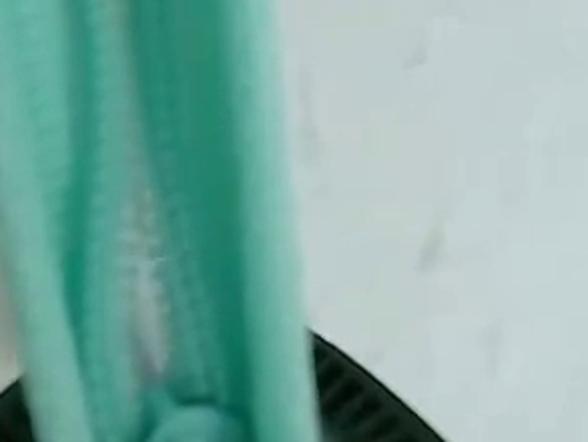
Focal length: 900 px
### Camera-to-point (556, 91) range?
~10.1 inches

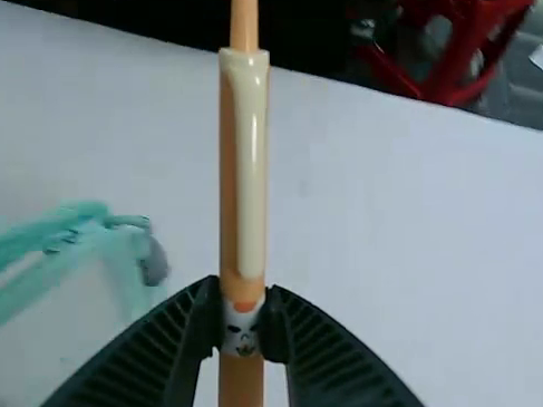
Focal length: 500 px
### Camera-to-pouch seen at (22, 260) range?
~14.1 inches

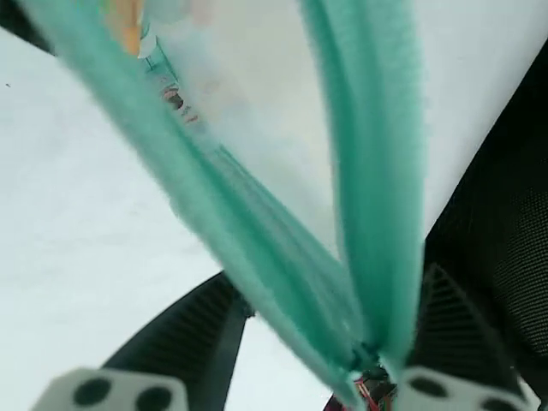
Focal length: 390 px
### Camera-to-point (134, 294) range?
~12.0 inches

